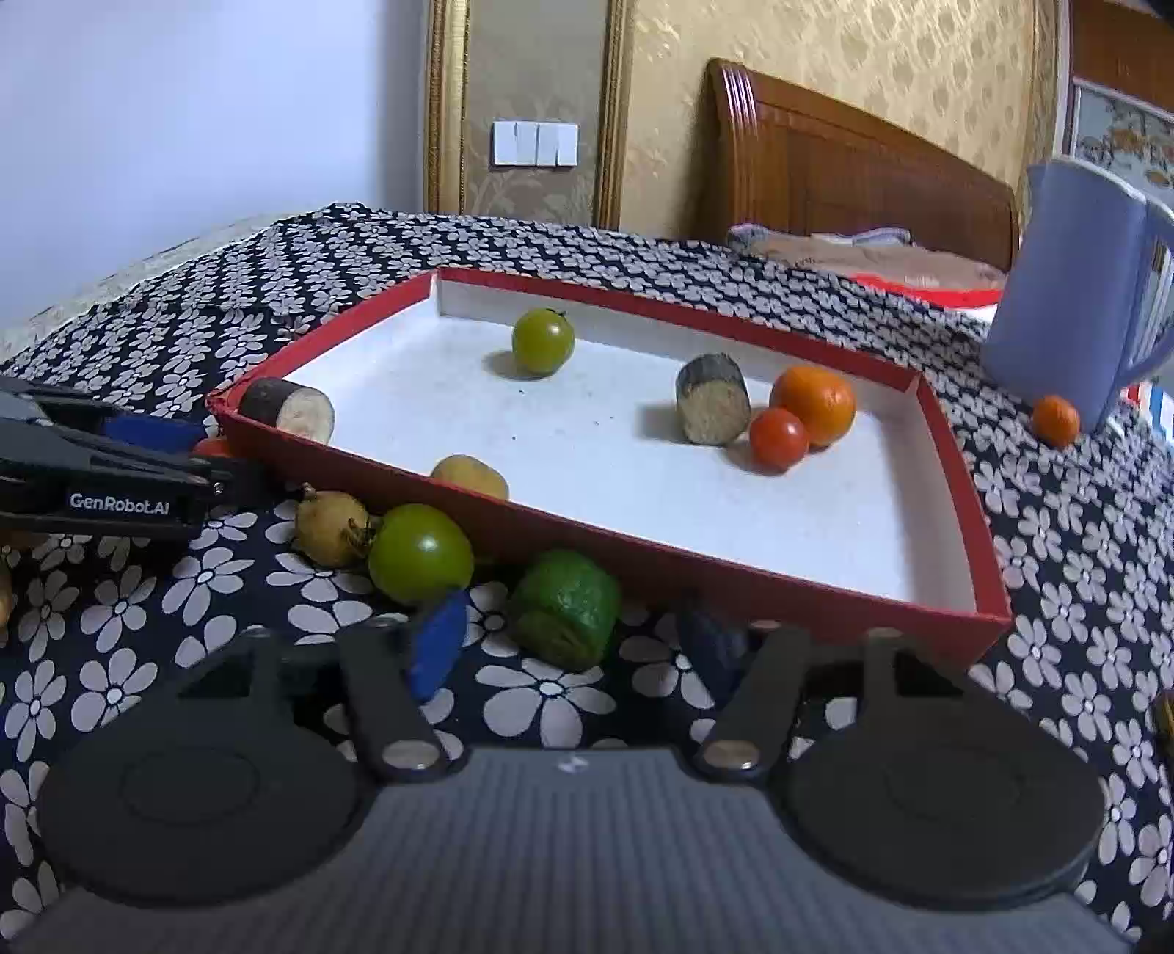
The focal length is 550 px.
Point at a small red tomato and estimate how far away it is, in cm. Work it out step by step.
Location: (778, 437)
Edge pixels: (778, 407), (778, 471)
Size in pixels = 471 - 407 = 64 px
Real size ≈ 2.9 cm
Distance from the camera = focal length * real size / size in pixels = 550 * 2.9 / 64 = 24.9 cm
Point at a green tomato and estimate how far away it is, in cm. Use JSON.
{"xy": [420, 555], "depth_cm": 15.9}
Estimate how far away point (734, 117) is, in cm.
101.2
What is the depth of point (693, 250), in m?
0.58
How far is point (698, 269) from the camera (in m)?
0.51
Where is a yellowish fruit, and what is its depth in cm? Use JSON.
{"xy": [332, 527], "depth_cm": 17.4}
